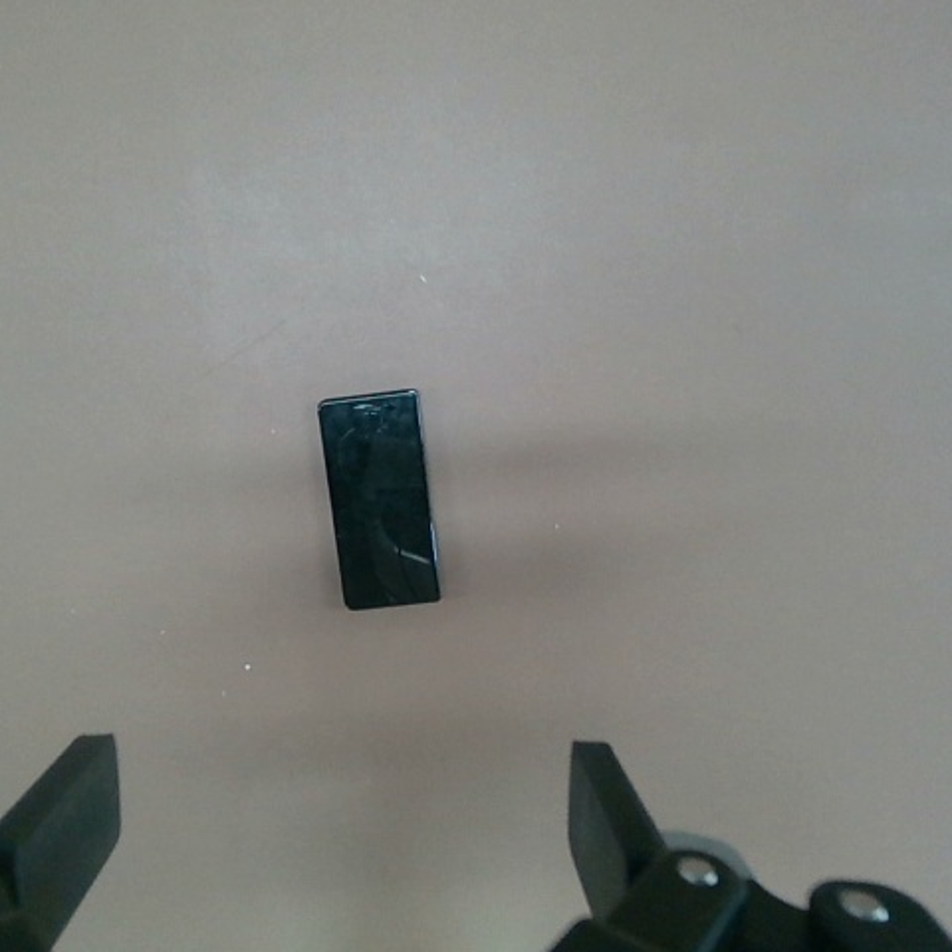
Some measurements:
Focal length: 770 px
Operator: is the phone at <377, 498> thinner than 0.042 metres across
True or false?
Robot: False
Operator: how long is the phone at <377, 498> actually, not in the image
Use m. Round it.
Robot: About 0.15 metres
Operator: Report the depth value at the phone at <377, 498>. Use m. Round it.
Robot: About 0.55 metres
